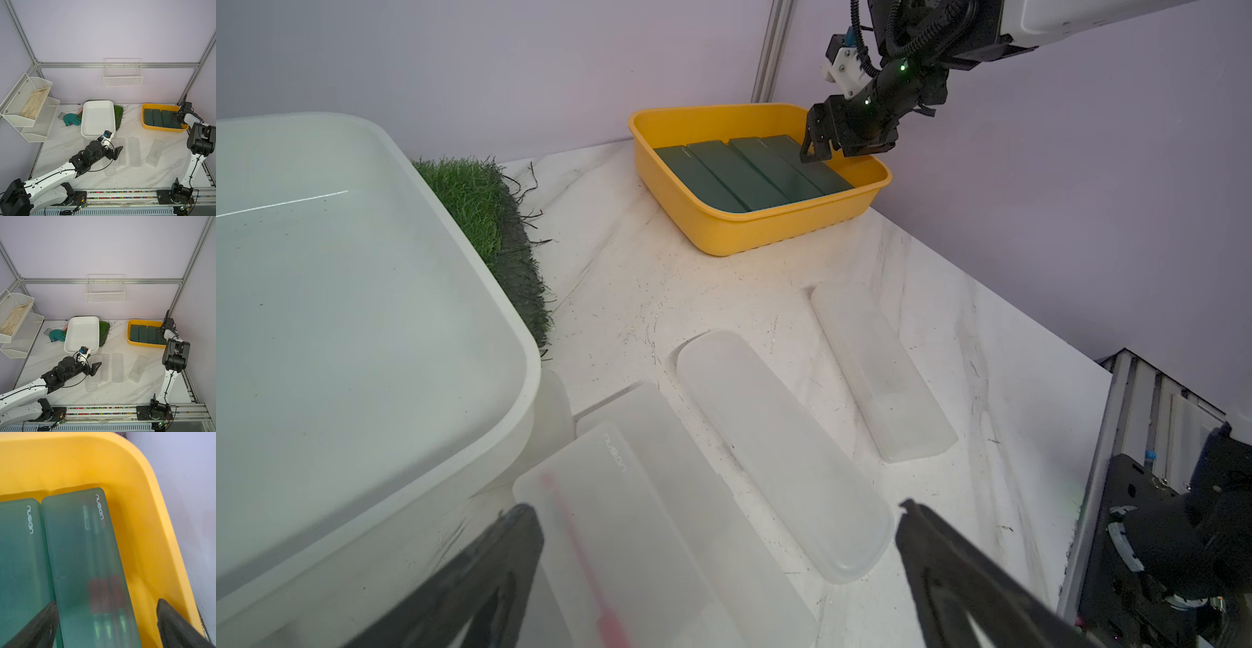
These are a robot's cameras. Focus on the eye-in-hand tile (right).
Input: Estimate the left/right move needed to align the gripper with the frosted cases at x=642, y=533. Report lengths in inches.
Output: left: 2.0
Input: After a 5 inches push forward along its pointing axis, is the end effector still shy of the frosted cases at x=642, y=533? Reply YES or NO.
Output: NO.
